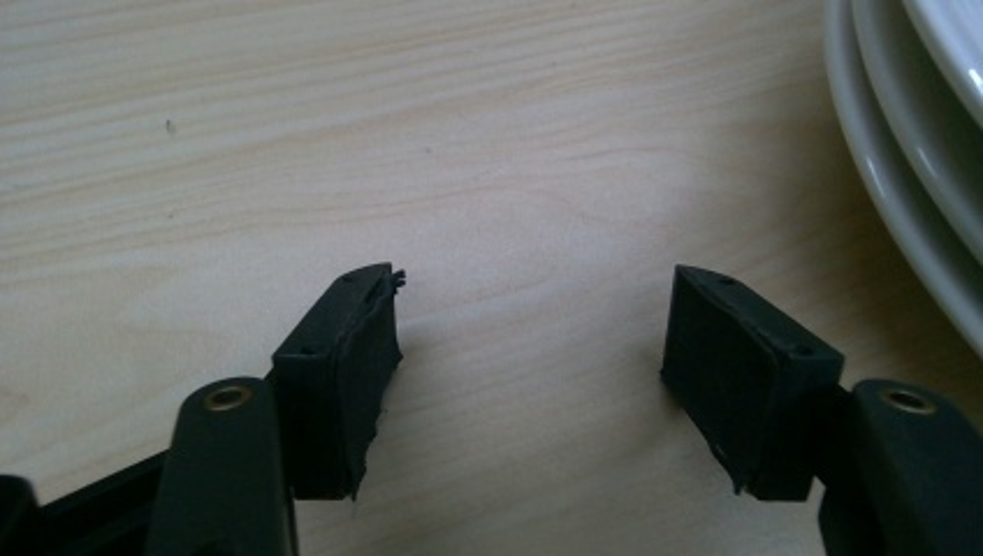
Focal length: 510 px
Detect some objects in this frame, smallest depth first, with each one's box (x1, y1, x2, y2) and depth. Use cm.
white plate: [825, 0, 983, 357]; 7.6 cm
white plate: [853, 0, 983, 262]; 7.7 cm

